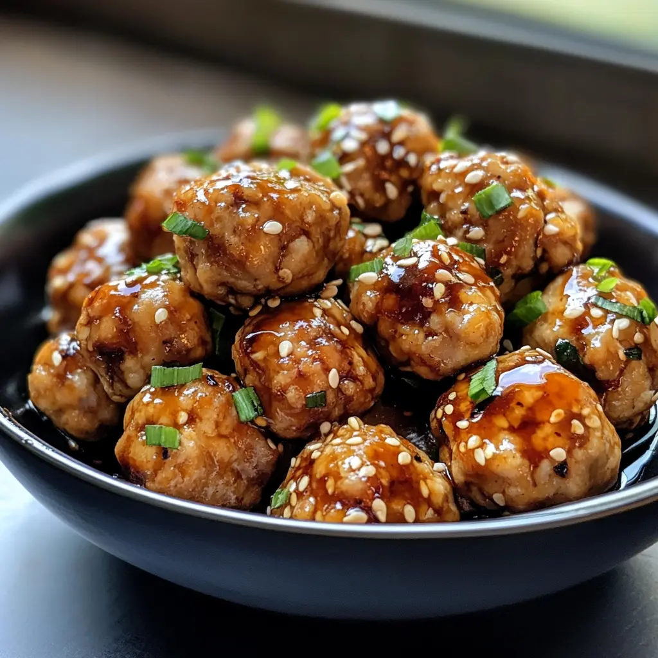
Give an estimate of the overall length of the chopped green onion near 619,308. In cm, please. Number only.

1.6

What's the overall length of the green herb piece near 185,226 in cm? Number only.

1.0

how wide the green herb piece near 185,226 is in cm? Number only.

0.4

